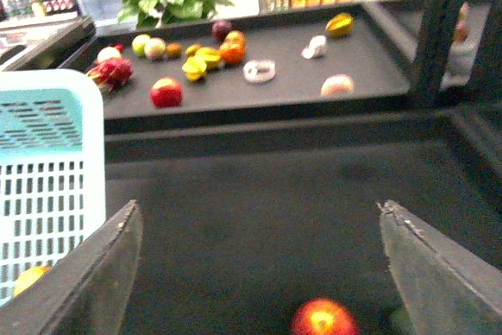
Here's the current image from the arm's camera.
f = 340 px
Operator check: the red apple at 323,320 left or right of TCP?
Right
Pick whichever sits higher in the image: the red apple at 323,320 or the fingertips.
The fingertips
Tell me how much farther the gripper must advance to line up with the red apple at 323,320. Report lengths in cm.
17.1 cm
